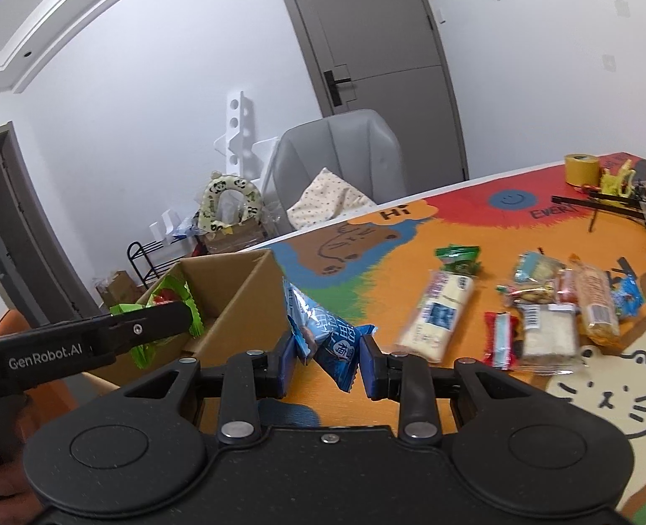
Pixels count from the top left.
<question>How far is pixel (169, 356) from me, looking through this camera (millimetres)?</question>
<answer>352</answer>
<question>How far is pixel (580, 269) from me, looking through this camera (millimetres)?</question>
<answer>235</answer>
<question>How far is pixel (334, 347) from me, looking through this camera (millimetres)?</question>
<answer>131</answer>
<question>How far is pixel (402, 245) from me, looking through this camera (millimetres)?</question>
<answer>460</answer>
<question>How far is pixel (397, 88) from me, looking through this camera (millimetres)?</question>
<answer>1712</answer>
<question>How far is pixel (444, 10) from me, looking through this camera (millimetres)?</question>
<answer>1270</answer>
